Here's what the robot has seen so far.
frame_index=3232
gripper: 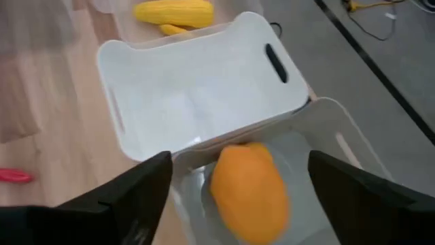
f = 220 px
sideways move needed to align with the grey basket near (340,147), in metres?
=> right 0.129
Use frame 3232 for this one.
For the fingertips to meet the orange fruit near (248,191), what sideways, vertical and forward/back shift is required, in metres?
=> right 0.017, down 0.082 and forward 0.082
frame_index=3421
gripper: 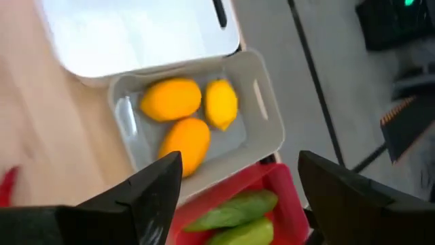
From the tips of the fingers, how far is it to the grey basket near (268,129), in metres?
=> 0.221
